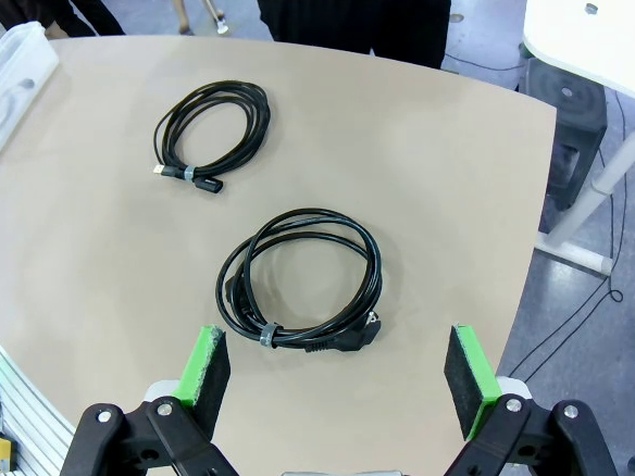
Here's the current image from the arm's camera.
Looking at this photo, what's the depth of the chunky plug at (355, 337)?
32.6 centimeters
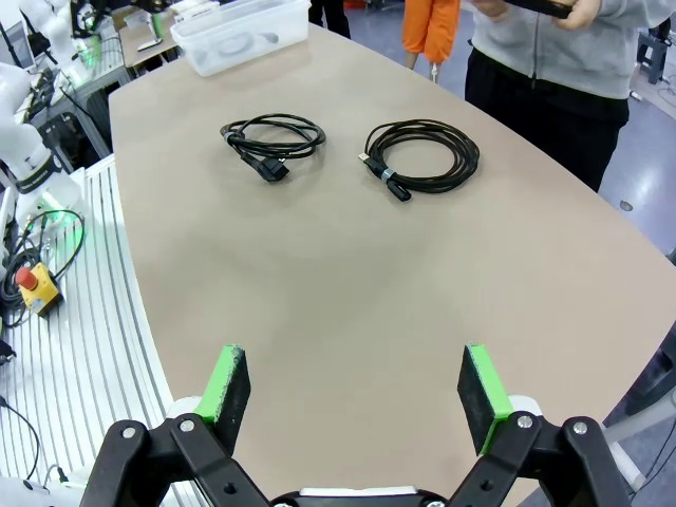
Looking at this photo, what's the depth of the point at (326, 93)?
66.1 centimeters
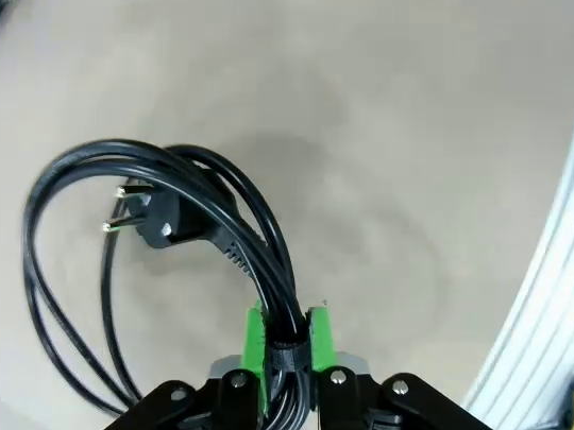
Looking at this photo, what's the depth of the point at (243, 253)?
13.8 centimeters
